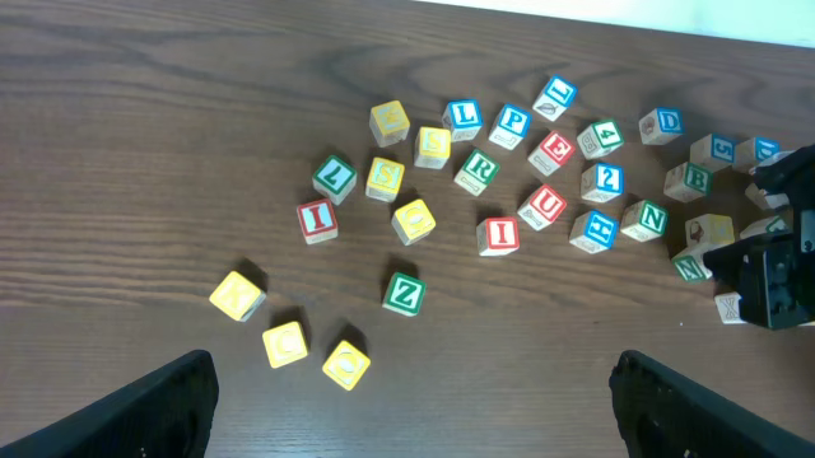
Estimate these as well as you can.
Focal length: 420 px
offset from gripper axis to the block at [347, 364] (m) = 0.052 left / 0.177 down
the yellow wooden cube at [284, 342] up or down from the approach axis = down
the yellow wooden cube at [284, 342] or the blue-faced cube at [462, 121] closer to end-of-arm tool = yellow wooden cube
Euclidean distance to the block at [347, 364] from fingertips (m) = 0.261
